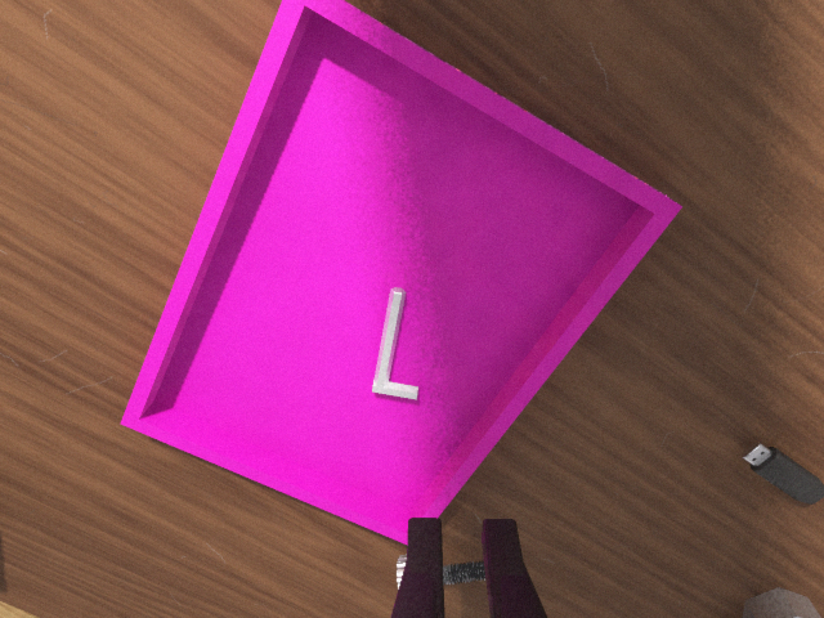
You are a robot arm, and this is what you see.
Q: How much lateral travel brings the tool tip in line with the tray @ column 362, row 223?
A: 1 inch to the left.
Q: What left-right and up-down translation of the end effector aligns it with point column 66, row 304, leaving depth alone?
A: 5 inches to the left, then 1 inch up.
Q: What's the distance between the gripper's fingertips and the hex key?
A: 3 inches.
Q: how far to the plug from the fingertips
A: 6 inches.
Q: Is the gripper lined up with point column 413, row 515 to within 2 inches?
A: Nope.
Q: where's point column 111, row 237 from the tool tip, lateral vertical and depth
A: 4 inches to the left, then 2 inches up, then 3 inches forward.
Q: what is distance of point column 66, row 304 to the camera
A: 8 inches.
